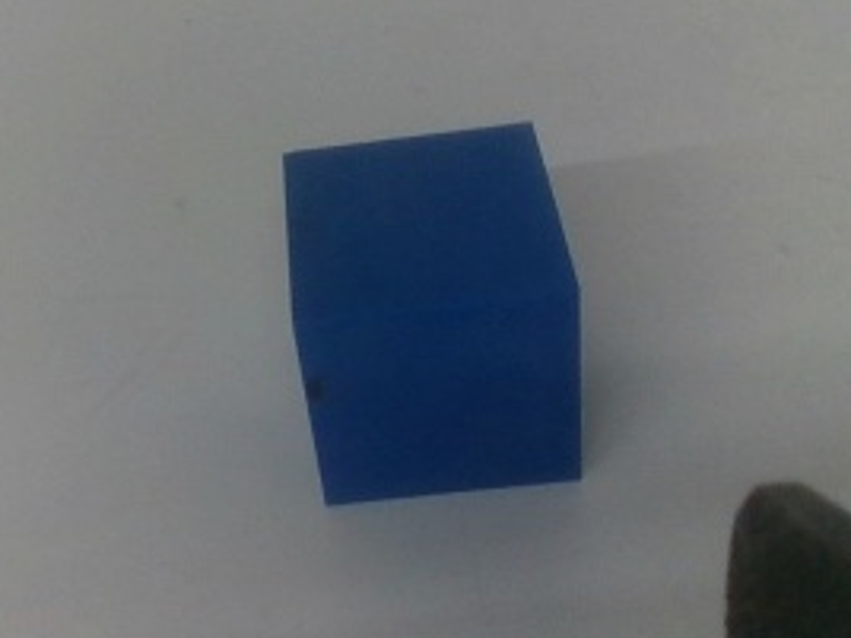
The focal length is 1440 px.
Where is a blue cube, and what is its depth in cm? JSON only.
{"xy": [433, 315], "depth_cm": 23.2}
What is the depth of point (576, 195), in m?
0.327
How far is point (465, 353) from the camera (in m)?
0.239
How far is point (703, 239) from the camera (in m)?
0.309
